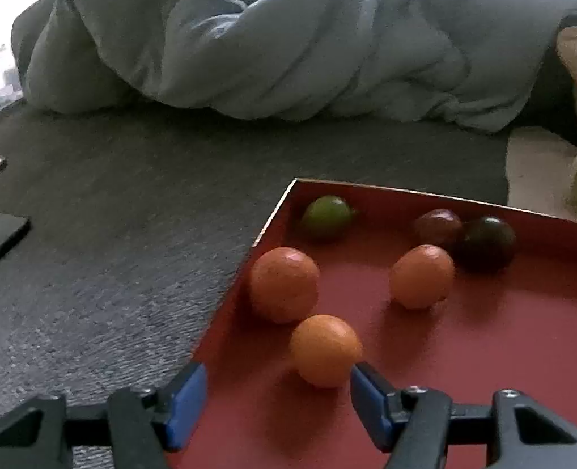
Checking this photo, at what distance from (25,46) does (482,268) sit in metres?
0.693

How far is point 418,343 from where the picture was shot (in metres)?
0.218

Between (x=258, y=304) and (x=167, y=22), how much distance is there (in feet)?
0.994

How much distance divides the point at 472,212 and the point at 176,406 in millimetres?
245

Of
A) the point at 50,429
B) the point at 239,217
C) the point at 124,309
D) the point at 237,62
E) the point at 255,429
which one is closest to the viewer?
the point at 50,429

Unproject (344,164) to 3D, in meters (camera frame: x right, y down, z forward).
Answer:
(0.052, -0.064, 0.381)

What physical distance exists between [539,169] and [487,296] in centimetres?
22.2

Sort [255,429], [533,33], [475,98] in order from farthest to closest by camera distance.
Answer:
[475,98], [533,33], [255,429]

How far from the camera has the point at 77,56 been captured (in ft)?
1.474

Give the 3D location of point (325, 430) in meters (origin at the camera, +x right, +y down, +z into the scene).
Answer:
(0.018, 0.090, 0.179)

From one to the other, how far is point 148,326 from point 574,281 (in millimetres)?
287

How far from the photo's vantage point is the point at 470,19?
427 mm

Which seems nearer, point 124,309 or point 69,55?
point 124,309

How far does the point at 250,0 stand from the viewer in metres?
0.365

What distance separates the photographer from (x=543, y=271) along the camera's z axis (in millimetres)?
259

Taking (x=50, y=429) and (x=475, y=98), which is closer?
(x=50, y=429)

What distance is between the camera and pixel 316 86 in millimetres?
387

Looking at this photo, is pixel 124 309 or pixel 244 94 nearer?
pixel 124 309

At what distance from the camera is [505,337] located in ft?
0.714

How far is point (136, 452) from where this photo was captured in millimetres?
68

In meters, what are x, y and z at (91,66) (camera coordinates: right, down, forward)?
(-0.244, -0.216, 0.458)

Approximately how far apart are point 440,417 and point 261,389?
0.129 metres

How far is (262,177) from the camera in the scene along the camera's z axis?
0.363 meters
